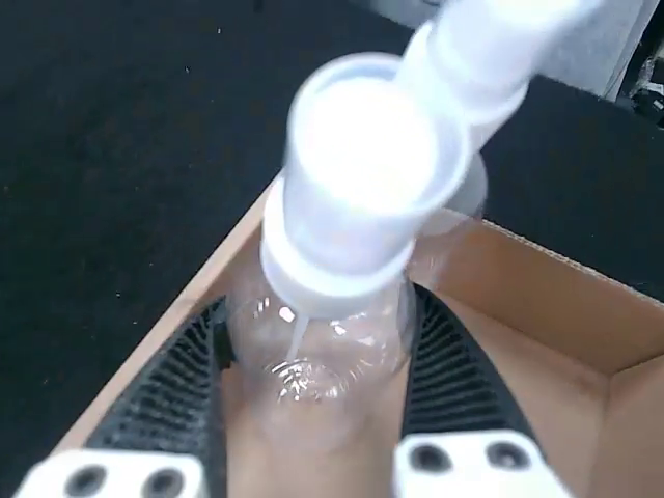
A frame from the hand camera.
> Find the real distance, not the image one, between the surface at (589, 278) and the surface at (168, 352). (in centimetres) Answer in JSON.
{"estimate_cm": 14.5}
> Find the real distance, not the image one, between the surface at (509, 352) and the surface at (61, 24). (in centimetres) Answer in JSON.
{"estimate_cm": 29.3}
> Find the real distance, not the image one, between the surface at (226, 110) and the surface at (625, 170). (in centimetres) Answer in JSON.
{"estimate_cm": 21.3}
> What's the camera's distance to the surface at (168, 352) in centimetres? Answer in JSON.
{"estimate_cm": 10.3}
